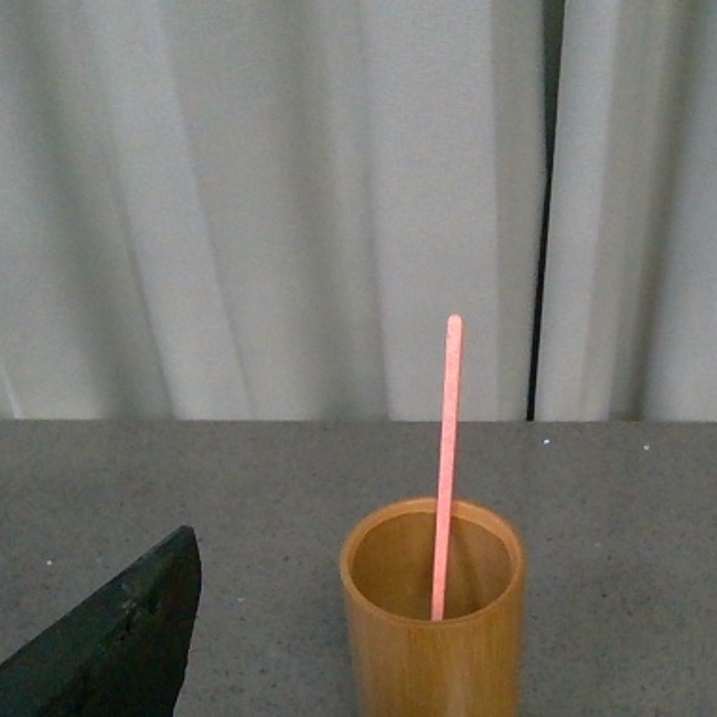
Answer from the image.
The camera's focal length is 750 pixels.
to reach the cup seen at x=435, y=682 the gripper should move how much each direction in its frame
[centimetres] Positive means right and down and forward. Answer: [-0.6, 19.0, 12.8]
